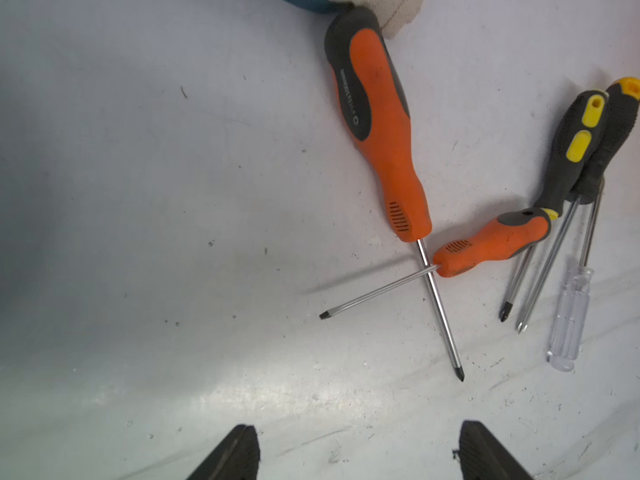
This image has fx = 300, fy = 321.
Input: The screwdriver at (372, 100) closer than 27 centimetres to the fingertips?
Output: yes
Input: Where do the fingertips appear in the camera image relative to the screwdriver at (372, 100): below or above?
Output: below
